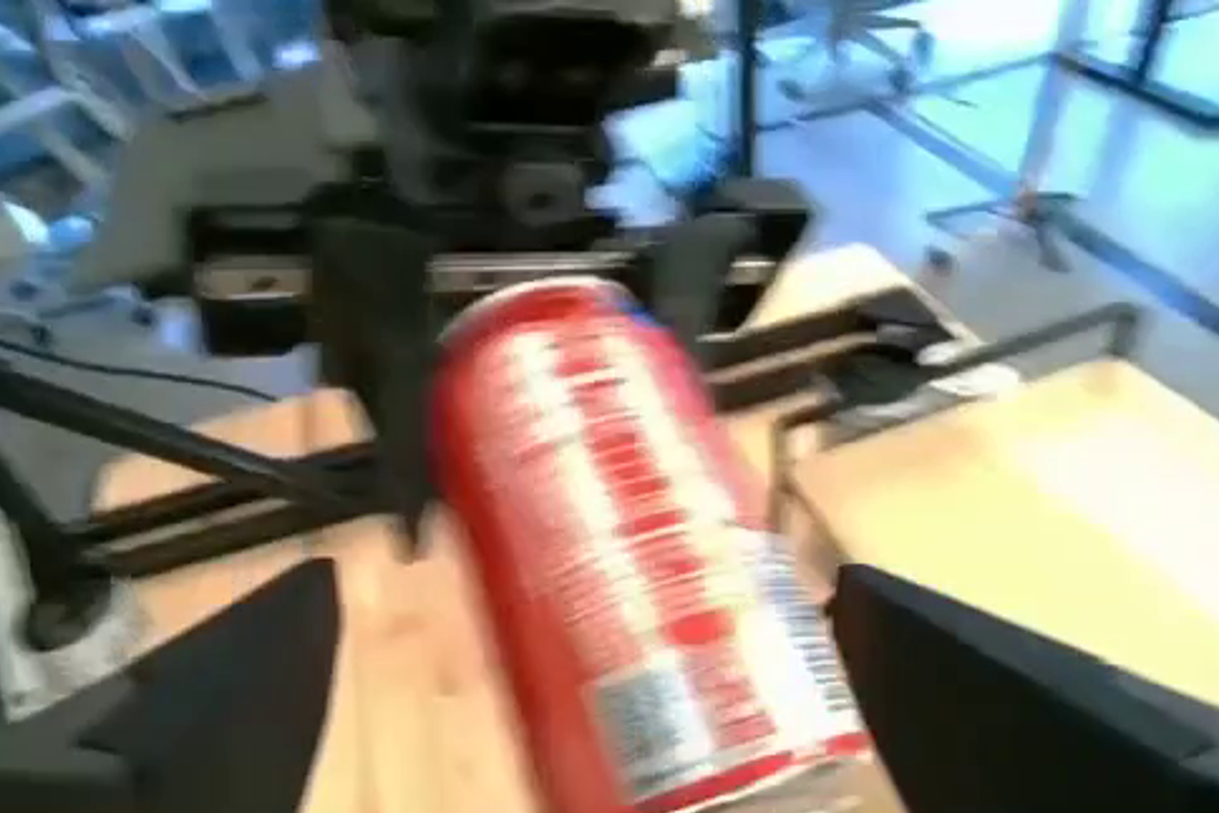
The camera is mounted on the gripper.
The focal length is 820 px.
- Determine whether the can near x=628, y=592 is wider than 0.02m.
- yes
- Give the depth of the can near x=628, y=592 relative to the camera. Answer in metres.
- Roughly 0.149m.
